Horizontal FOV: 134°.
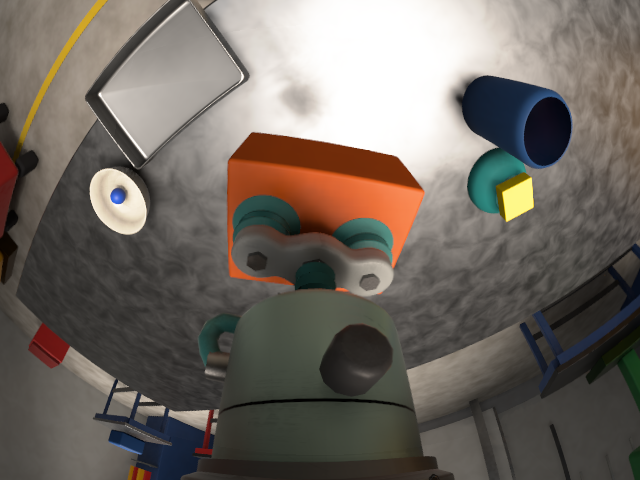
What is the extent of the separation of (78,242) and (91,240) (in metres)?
0.054

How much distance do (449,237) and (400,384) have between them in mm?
475

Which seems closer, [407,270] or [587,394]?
[407,270]

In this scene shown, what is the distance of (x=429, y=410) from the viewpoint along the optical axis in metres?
3.579

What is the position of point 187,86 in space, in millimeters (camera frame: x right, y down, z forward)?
(-184, -213, 307)

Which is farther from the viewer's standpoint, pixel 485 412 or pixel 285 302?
pixel 485 412

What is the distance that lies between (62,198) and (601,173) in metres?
1.192

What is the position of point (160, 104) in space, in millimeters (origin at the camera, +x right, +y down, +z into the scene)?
(-232, -197, 318)

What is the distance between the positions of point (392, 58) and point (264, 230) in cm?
32.6

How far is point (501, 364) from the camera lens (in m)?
2.774

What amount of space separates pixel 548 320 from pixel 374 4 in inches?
136.09

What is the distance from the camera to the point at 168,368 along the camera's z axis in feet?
2.587

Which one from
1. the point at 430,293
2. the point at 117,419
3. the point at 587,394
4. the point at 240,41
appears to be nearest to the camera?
the point at 240,41

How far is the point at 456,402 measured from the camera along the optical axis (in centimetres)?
349.4

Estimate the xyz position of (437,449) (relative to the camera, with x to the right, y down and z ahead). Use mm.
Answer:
(2055, 3664, 3490)

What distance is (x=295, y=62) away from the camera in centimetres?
30.2

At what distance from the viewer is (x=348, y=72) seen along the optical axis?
1.021 feet

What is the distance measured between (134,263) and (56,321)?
0.704m

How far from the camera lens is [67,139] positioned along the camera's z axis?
1062mm

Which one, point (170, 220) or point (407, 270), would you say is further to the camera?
point (407, 270)

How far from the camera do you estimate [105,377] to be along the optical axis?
3093 millimetres

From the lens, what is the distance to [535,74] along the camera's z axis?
284mm

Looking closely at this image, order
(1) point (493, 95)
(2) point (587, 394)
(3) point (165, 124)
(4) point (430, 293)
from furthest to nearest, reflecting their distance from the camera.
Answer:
(2) point (587, 394) → (4) point (430, 293) → (3) point (165, 124) → (1) point (493, 95)
